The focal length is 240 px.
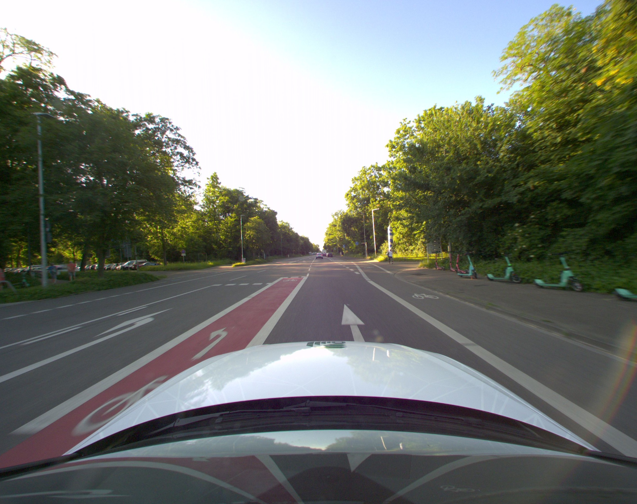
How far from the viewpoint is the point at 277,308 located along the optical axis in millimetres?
6545

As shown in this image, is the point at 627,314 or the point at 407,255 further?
the point at 407,255

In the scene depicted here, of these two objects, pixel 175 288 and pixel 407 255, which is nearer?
pixel 175 288

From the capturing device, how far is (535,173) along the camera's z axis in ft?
27.2

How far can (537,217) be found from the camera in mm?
10656

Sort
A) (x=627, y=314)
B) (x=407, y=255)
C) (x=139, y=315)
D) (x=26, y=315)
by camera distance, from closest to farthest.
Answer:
(x=627, y=314)
(x=139, y=315)
(x=26, y=315)
(x=407, y=255)

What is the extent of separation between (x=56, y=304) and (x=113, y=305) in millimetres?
3452

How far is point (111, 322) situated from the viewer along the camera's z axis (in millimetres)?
5720

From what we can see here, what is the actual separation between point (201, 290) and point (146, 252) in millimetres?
62897

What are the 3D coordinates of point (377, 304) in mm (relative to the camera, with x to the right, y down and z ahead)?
(1541, 1508, 6750)

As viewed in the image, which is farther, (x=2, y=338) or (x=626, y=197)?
(x=626, y=197)

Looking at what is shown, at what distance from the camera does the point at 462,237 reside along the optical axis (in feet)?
40.1

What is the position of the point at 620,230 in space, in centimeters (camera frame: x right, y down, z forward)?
(973, -65, 780)

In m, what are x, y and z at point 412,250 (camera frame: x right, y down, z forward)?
(13.23, 0.06, 35.11)

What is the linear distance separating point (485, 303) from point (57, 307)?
44.8 ft

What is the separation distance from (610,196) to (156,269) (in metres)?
48.2

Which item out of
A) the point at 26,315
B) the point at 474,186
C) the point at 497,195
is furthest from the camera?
the point at 474,186

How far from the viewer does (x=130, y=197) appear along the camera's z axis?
40.6ft

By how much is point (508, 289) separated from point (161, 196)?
1713 cm

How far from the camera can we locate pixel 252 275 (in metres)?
17.7

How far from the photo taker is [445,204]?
1363 centimetres

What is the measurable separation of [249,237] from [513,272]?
40.7 meters

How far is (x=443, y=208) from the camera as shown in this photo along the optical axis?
1381cm
